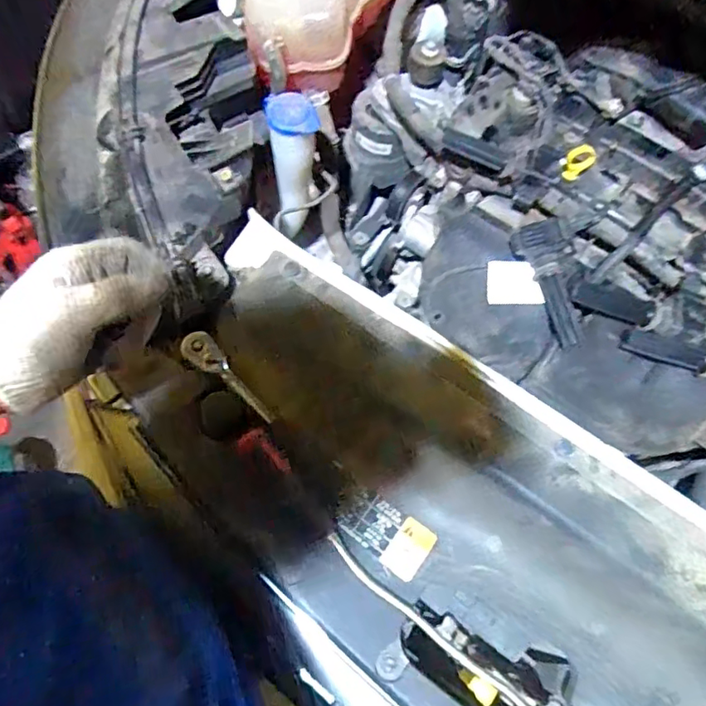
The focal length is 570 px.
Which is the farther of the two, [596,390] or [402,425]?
[596,390]

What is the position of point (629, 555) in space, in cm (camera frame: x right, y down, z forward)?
(21.1, 15.5, 43.8)

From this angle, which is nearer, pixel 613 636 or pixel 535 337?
pixel 613 636

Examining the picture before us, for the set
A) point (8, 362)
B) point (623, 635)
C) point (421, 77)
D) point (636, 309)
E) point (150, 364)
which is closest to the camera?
point (8, 362)

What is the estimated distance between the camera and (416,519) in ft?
1.565

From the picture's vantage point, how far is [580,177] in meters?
0.760

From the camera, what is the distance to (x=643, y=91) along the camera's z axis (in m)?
0.757

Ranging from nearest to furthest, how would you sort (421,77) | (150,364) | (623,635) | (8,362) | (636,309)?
(8,362), (623,635), (150,364), (636,309), (421,77)

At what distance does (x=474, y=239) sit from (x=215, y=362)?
354 mm

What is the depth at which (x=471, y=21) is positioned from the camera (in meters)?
0.848

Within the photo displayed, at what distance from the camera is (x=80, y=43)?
0.627 metres

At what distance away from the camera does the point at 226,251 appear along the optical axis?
59.0 cm

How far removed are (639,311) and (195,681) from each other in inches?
21.89

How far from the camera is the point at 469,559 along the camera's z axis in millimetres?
470

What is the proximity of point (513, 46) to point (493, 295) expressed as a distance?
42.7 centimetres

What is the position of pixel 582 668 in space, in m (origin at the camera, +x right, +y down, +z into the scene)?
(0.181, 0.249, 0.452)

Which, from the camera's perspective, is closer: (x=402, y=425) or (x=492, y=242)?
(x=402, y=425)

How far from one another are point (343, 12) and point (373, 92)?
0.368ft

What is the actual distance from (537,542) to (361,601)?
0.149m

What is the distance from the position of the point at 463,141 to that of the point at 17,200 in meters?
1.387

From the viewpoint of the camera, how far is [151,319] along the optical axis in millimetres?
393

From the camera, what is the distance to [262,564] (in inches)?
18.92

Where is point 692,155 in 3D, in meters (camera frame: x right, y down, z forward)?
(0.456, -0.265, 0.768)
